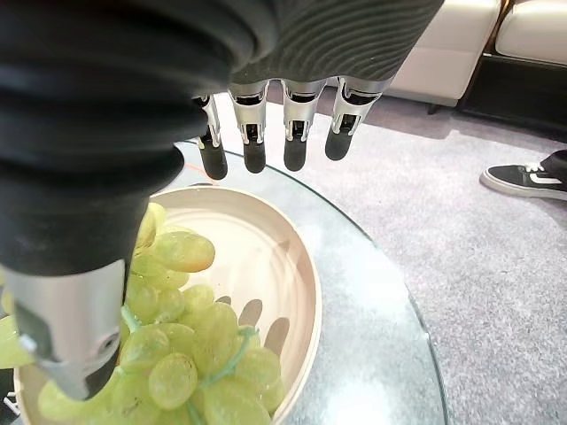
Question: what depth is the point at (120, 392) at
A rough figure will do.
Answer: 10 centimeters.

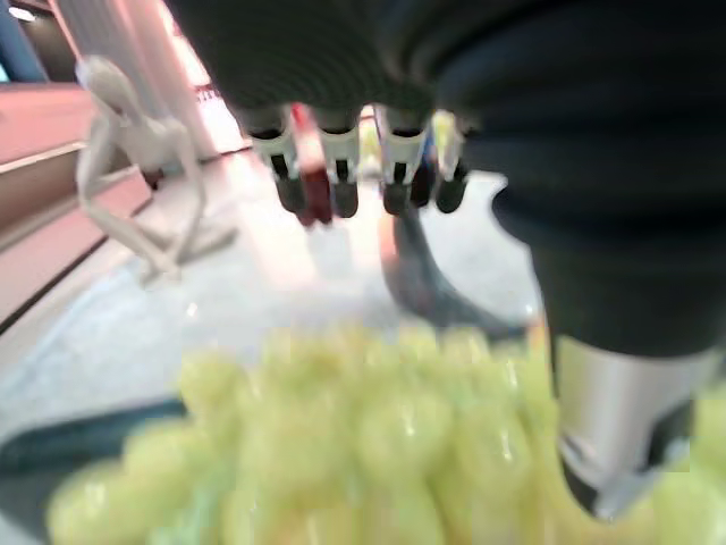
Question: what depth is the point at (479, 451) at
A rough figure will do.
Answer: 10 centimeters.

